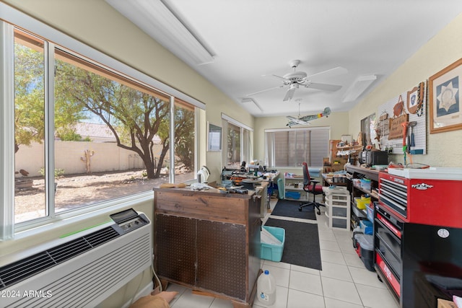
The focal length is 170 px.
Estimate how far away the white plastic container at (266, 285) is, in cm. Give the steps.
Opposite edges: (266, 269), (266, 305)
True size ~ 33.9 cm
Size in pixels = 305 - 269 = 36 px
Distance from the camera = focal length * true size / size in pixels = 170 * 33.9 / 36 = 160.1 cm
